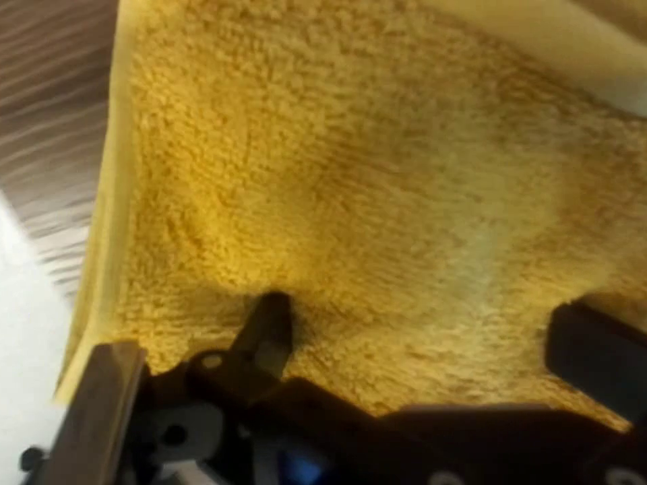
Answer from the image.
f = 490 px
What's the distance to the spot at pixel 511,162 from the camera position in m? Leave out the unit.
0.125

ok so the spot at pixel 32,229 and the spot at pixel 393,218, which one is further away from the camera in this shot
spot at pixel 32,229

Need the farther of the spot at pixel 54,309 and the spot at pixel 588,160 from the camera.
spot at pixel 54,309

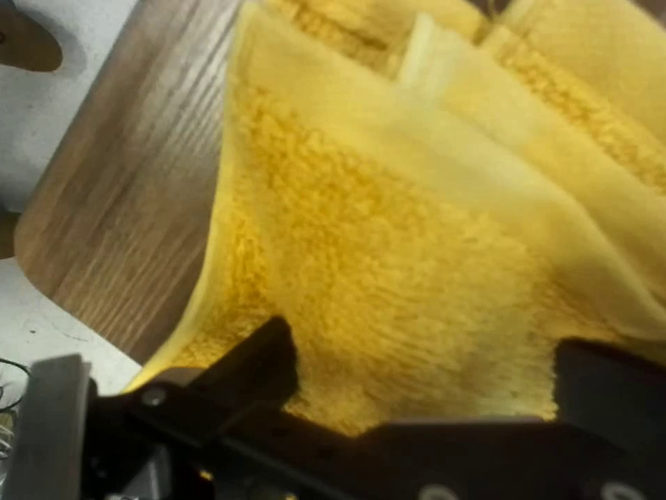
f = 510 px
What's the distance to the spot at pixel 129,48 from the camera position in m? Leave out the unit.
0.131

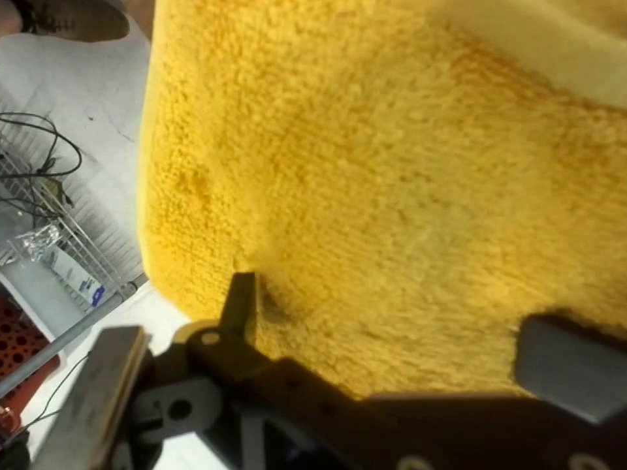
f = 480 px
What's the distance to the spot at pixel 616,284 from the camera position in m? Leave out the unit.
0.120

